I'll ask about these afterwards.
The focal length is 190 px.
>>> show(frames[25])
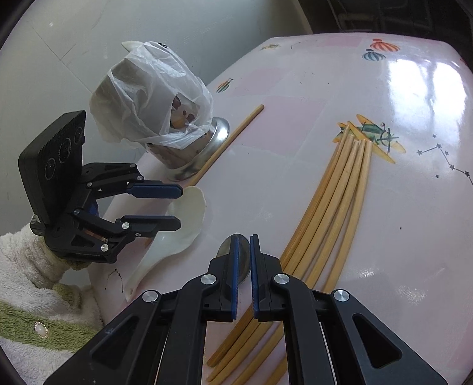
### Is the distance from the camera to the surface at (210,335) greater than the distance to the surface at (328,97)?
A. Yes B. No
B.

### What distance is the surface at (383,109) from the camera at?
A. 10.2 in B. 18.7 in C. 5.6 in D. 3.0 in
C.

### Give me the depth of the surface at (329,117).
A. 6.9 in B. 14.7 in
A.

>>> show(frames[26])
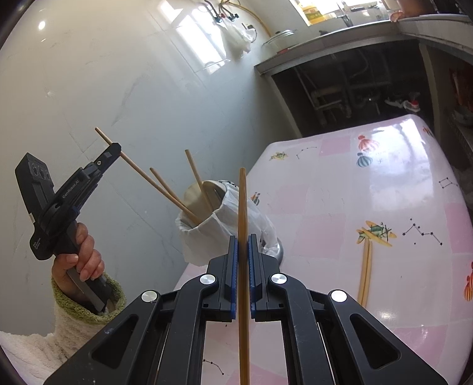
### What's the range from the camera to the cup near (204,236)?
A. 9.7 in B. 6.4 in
A.

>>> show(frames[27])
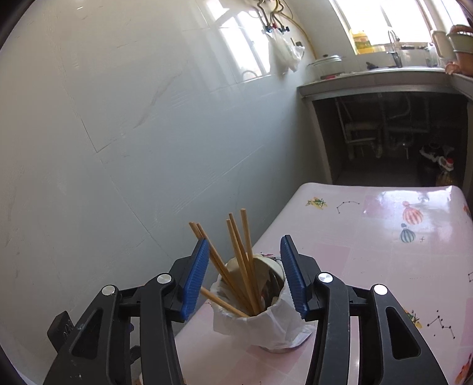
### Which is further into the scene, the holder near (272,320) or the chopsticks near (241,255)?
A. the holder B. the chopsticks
B.

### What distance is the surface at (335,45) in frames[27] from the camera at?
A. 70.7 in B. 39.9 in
B.

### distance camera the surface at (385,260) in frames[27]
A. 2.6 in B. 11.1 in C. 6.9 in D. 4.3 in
B.

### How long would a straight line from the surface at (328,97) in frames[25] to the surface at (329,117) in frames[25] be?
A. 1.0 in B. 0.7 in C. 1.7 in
C.

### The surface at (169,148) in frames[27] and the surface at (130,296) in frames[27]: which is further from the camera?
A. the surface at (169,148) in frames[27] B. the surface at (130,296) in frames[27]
A.

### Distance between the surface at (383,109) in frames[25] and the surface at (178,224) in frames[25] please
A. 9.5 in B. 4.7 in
A.

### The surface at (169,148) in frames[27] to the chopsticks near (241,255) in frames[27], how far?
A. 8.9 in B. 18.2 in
B.

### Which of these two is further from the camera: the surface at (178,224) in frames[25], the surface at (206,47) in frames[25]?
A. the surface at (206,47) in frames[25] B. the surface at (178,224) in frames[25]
A.

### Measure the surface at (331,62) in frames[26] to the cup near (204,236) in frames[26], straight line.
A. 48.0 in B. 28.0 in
A.

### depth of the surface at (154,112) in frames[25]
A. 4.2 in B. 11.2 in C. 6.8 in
C.

